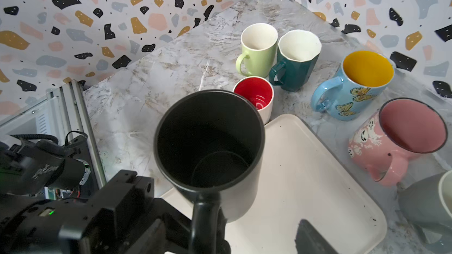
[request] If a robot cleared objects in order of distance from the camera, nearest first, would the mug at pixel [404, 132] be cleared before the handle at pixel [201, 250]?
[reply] no
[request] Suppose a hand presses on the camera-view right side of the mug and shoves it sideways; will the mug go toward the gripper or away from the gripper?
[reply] toward the gripper
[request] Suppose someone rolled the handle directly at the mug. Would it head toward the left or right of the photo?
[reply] right
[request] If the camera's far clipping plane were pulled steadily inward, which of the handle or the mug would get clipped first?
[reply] the mug
